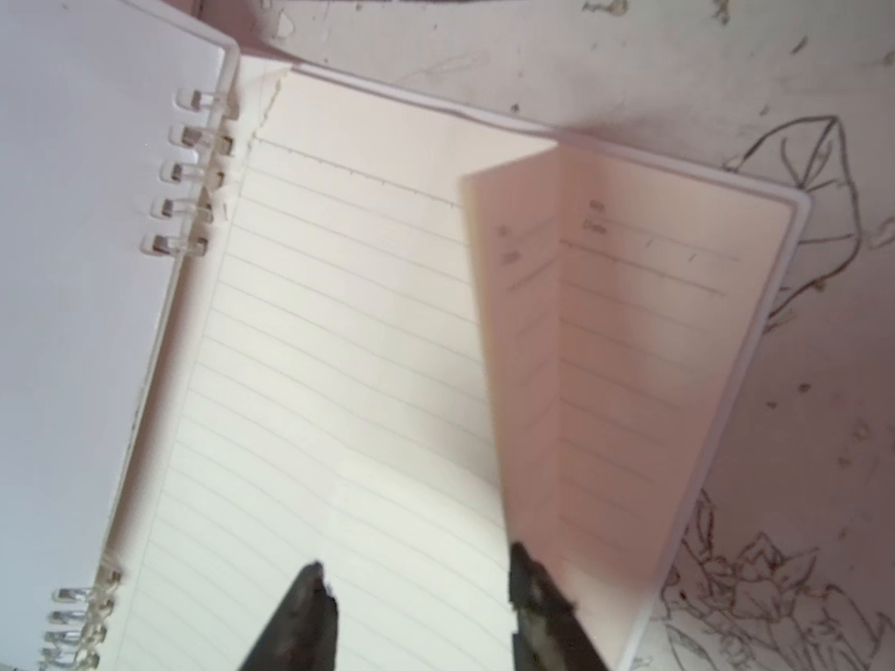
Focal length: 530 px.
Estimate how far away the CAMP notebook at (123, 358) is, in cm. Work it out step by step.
Real size: about 19.0 cm
Edge pixels: (11, 664), (237, 50)
Apparent size = sqrt((237 - 11)^2 + (664 - 50)^2) = 654 px
Distance from the camera = focal length * real size / apparent size = 530 * 19.0 / 654 = 15.4 cm
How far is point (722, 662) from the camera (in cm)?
11.2
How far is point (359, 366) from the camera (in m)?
0.140
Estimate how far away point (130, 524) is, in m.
0.170
